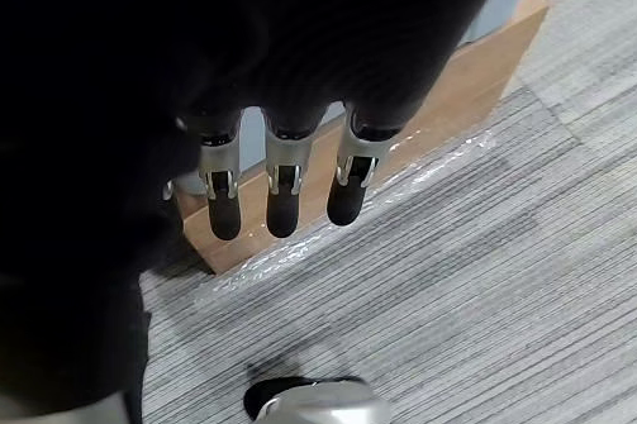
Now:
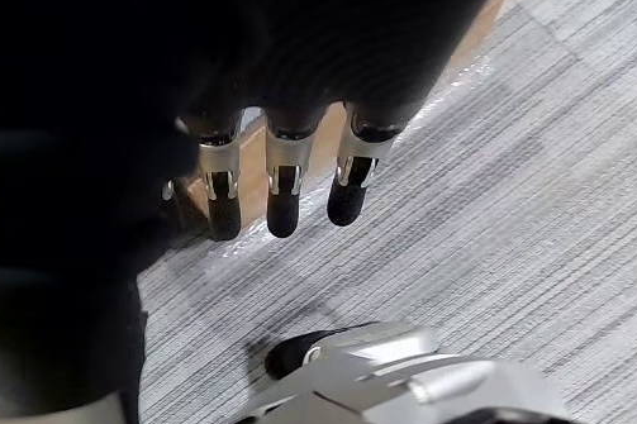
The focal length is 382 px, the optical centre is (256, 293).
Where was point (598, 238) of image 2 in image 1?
[586, 321]
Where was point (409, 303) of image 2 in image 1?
[391, 360]
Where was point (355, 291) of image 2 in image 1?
[338, 341]
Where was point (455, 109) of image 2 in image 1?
[454, 178]
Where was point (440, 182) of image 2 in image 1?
[432, 246]
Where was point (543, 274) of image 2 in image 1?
[528, 349]
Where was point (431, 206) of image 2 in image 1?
[421, 268]
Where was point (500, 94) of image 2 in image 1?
[500, 168]
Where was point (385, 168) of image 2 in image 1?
[380, 226]
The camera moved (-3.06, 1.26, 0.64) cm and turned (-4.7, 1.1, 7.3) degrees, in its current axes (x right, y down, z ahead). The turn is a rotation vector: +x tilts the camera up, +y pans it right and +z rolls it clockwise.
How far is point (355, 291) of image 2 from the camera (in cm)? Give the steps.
Same point in image 1: (338, 341)
Lens distortion: small
Corrected for the turn = (338, 341) rotated by (4.7, -1.1, -7.3) degrees = (333, 299)
Shift in x = 333 - 355 = -22 px
Pixels from centre = 333 - 256 = 77 px
Depth = (focal length * move right - pixels from centre * move ahead) / shift = (382 * (-3.06) - 77 * 0.64) / (-22) = (-1168.92 - 49.28) / (-22) = -1218.2 / (-22) = 55.4 cm
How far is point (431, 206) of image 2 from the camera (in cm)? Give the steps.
Same point in image 1: (421, 268)
Lens distortion: small
Corrected for the turn = (421, 268) rotated by (4.7, -1.1, -7.3) degrees = (408, 216)
Shift in x = 408 - 431 = -23 px
Pixels from centre = 408 - 256 = 152 px
Depth = (focal length * move right - pixels from centre * move ahead) / shift = (382 * (-3.06) - 152 * 0.64) / (-23) = (-1168.92 - 97.28) / (-23) = -1266.2 / (-23) = 55.1 cm
